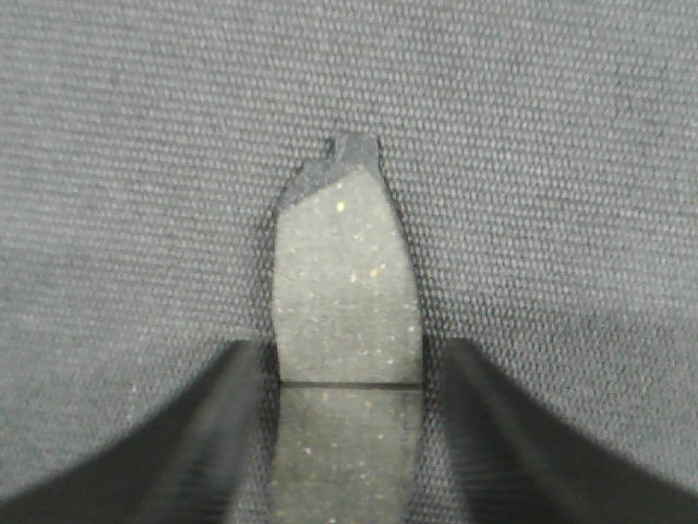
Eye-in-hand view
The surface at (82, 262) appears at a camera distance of 0.13m.
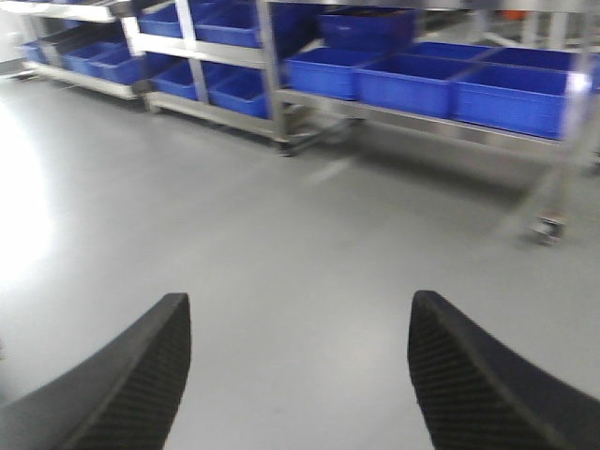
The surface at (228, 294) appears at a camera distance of 1.64m.
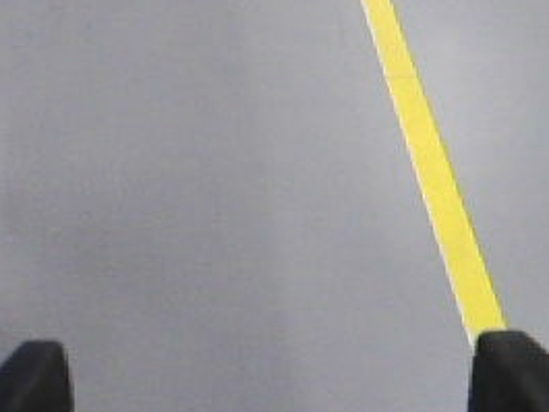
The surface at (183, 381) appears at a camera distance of 1.29m.
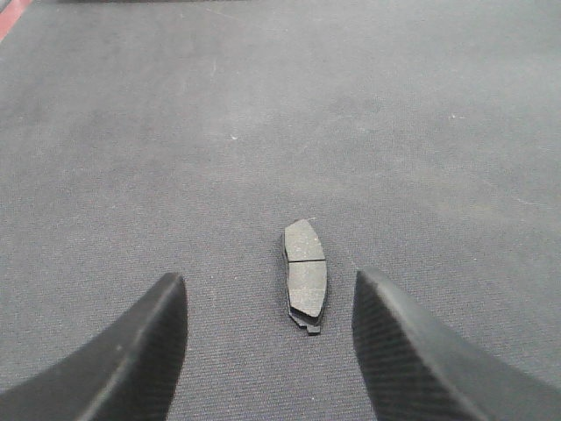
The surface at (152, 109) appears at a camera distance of 0.56m.
